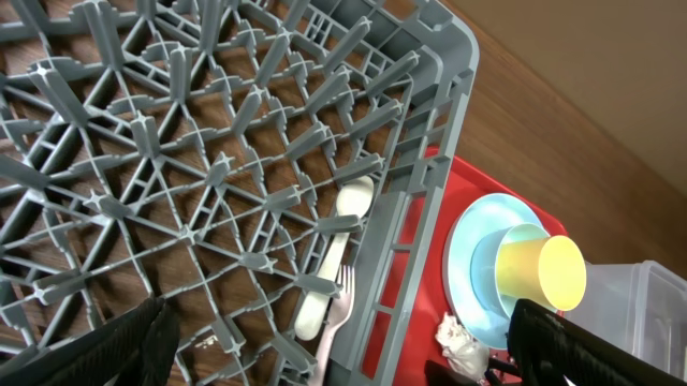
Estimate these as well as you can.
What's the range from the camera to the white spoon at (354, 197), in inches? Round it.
I'd estimate 13 inches.
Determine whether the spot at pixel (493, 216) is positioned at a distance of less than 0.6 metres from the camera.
yes
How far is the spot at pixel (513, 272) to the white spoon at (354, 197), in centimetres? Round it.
It's about 19 centimetres.
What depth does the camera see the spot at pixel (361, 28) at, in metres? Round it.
Approximately 0.31 metres.
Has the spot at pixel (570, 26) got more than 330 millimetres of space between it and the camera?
yes
